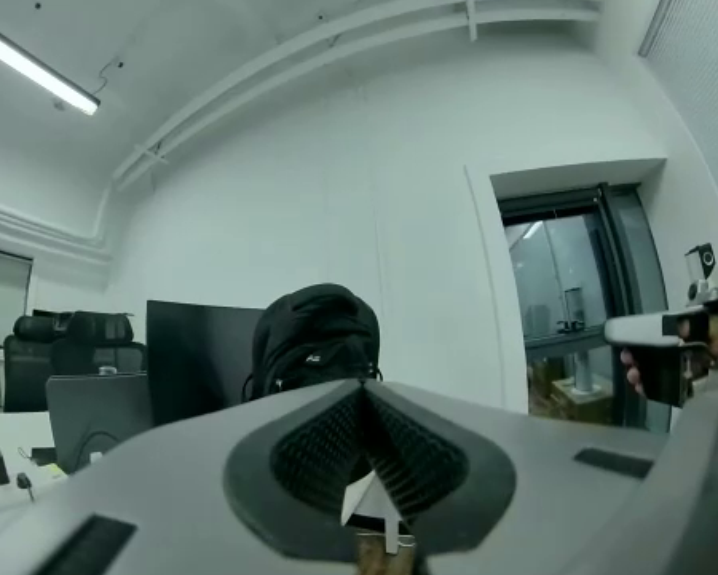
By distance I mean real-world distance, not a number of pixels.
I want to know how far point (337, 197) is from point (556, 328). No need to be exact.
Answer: approx. 56 inches
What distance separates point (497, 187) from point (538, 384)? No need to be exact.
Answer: approx. 41 inches
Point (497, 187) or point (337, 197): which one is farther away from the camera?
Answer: point (337, 197)
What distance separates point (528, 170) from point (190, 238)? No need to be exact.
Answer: approx. 94 inches
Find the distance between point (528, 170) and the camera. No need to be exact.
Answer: approx. 37 inches
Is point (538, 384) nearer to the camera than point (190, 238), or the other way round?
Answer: point (538, 384)
